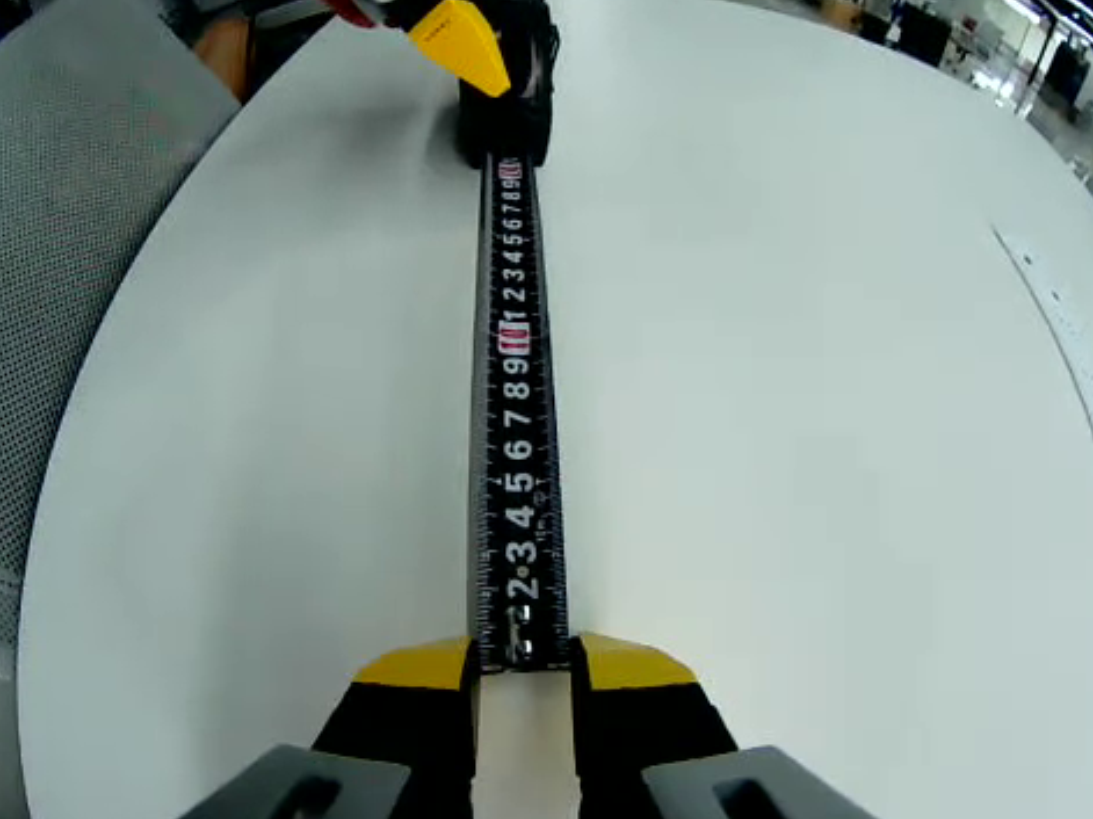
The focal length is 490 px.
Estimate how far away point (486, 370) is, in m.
0.147
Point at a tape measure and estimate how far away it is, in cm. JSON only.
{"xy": [520, 604], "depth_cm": 11.5}
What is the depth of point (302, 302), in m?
0.188
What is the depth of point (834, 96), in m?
0.279
